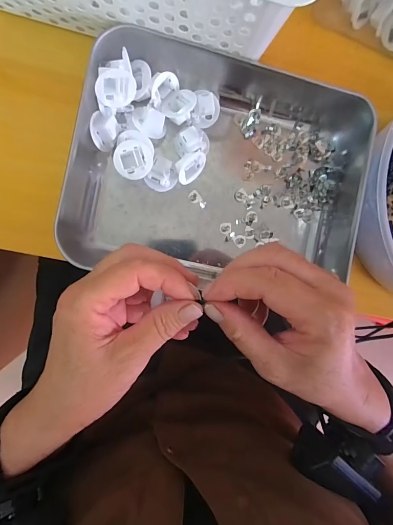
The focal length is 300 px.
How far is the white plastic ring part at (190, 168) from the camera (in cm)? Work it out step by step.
Edges: (178, 181), (205, 154)
True size ≈ 3.5 cm
Size in pixels = √((205 - 178)² + (181 - 154)²) = 38 px
Depth = focal length × true size / size in pixels = 300 × 3.5 / 38 = 27.6 cm
